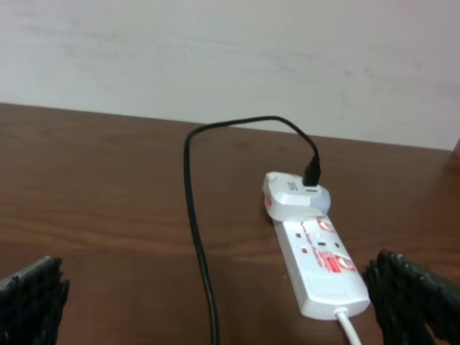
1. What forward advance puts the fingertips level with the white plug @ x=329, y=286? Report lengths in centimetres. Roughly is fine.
I'd say 13 cm.
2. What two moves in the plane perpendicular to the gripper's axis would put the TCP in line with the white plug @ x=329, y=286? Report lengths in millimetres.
The gripper should go 106 mm to the right and 133 mm down.
